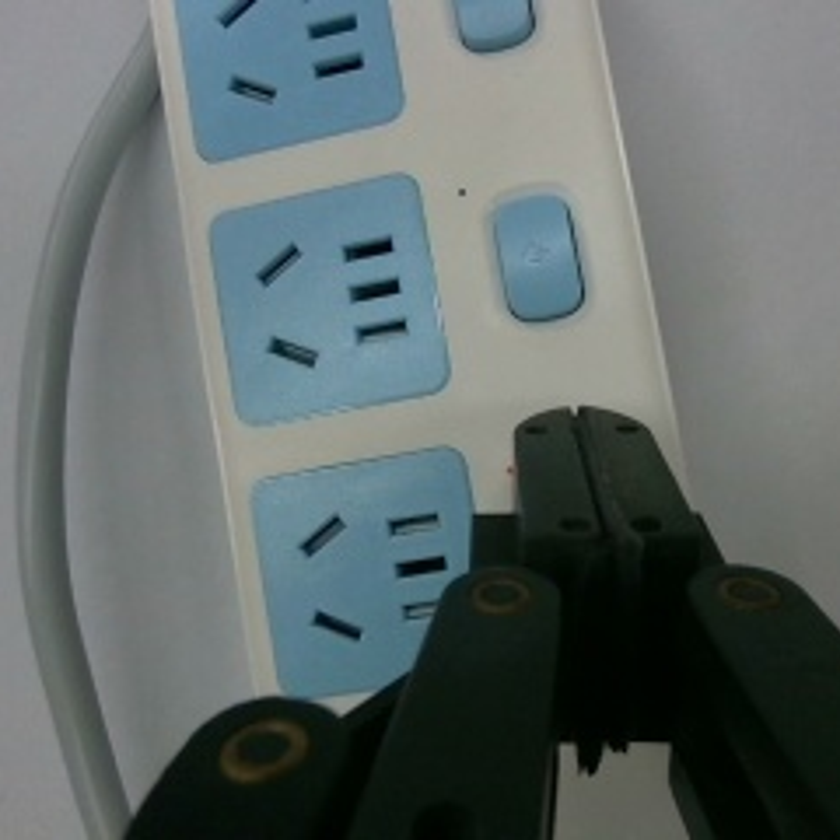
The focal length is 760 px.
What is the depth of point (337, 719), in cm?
6.0
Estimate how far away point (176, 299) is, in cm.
15.0
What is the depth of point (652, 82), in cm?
14.2
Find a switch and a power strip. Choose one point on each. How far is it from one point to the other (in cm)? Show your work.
Switch: pixel (537, 257), depth ≈ 11.2 cm
Power strip: pixel (614, 264), depth ≈ 11.2 cm
Offset in the image plane ≈ 1.1 cm
Depth offset = 11.2 - 11.2 = 0.0 cm
Straight-line distance = √(offset in the image plane² + depth offset²) = √(1.1² + 0.0²) = 1.1 cm
